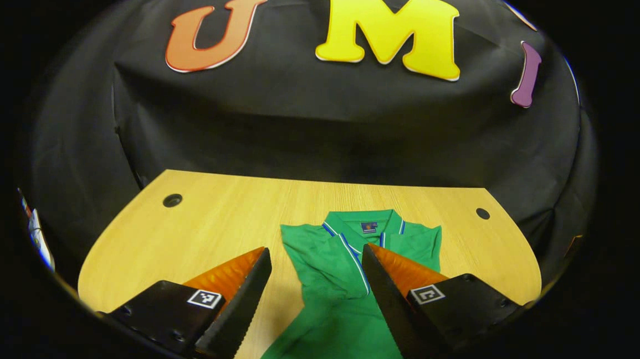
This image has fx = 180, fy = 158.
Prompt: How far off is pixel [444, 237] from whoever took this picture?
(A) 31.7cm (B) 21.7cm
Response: (A)

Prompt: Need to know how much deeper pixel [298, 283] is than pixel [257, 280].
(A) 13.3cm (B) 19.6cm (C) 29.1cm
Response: (A)

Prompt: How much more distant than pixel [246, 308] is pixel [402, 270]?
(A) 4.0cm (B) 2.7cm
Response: (B)

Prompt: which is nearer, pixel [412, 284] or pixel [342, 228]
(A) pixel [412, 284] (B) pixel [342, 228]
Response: (A)

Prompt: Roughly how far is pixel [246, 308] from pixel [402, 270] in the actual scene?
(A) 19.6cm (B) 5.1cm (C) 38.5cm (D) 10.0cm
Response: (D)

